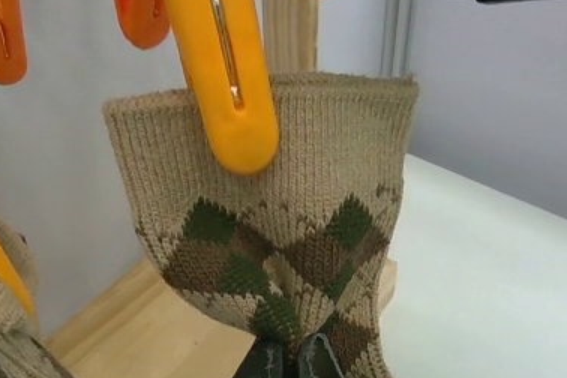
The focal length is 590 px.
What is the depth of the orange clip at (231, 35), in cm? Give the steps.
Actual size ≈ 1.5 cm
Edges: (180, 48), (259, 28)
Size in the image = √((259 - 180)² + (48 - 28)²) = 81 px
Distance from the camera = focal length × actual size / size in the image = 590 × 1.5 / 81 = 10.9 cm
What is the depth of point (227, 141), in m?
0.117
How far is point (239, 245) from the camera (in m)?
0.135
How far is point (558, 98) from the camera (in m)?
0.742
